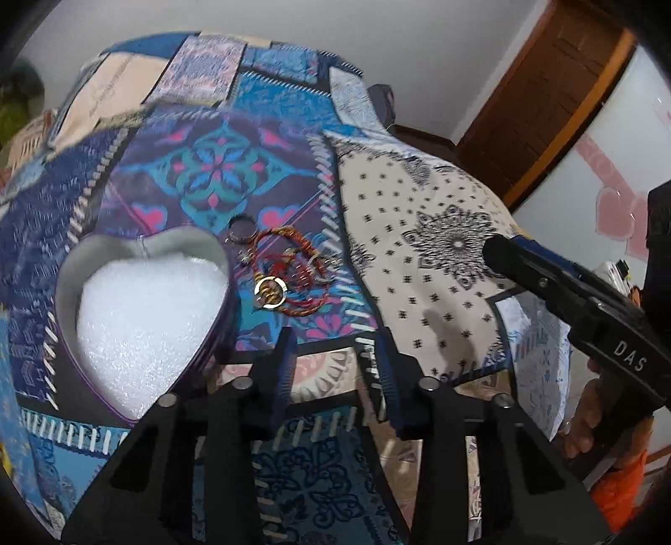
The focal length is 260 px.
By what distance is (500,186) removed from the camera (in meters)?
1.481

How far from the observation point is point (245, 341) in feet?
0.434

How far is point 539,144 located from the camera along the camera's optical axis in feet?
3.714

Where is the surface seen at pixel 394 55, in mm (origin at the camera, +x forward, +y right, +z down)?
(1114, 343, -1277)

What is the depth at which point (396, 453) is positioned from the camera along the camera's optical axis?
11.7 cm

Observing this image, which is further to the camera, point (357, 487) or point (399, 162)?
point (399, 162)

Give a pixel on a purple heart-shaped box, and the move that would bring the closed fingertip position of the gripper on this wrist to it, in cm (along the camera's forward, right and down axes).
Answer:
(142, 318), offset (-4.2, -8.5, -1.3)

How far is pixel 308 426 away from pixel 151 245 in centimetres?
12.4

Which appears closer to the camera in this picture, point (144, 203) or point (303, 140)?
point (144, 203)

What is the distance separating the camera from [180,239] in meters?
0.116

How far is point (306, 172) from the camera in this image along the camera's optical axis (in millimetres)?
204

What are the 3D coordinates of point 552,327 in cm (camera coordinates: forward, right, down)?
(16.7, 19.3, 5.1)

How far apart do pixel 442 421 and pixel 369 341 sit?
0.098 meters

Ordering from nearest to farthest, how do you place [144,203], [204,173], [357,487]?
[357,487] → [144,203] → [204,173]

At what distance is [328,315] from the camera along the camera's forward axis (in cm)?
16.0

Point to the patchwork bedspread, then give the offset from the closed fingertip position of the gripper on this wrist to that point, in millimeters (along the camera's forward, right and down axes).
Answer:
(419,234), offset (106, 79, -69)

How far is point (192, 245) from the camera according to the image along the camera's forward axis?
11.8 cm

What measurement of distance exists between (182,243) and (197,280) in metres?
0.024

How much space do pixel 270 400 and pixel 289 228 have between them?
0.441 feet
